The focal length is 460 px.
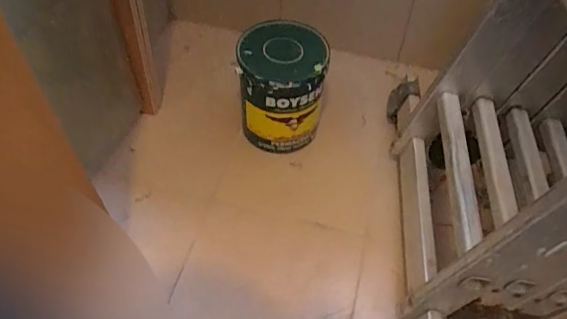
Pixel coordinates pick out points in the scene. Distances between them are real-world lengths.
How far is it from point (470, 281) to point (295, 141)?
451mm

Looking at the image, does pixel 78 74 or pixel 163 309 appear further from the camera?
pixel 78 74

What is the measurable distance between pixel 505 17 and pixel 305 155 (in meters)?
0.44

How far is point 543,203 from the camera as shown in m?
0.46

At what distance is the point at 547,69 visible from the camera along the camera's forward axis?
2.495 feet

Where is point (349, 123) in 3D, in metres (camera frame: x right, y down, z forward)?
(0.145, -0.080, 1.028)

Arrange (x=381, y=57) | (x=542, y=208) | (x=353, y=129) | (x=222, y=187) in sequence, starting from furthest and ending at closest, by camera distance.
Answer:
(x=381, y=57) → (x=353, y=129) → (x=222, y=187) → (x=542, y=208)

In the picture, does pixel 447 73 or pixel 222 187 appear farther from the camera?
pixel 222 187

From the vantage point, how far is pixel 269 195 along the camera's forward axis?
2.904 feet

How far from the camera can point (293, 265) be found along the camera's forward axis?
32.31 inches

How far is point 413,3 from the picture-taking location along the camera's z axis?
1.09m

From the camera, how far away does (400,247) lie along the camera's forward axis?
835 mm

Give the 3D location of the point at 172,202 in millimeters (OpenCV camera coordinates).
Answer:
(-215, 83, 900)

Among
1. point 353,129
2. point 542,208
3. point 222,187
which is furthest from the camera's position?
point 353,129

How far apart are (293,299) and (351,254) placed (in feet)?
0.45

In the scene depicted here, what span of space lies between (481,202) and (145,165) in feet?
2.19

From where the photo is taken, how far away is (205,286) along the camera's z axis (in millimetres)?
790

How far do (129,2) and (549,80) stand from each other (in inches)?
28.94

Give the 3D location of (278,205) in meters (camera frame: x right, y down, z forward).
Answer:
(-0.009, 0.087, 0.880)

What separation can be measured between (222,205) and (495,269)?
0.49 m

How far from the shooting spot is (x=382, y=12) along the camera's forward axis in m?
1.07

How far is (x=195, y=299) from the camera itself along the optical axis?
30.57 inches

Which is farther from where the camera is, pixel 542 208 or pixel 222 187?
pixel 222 187
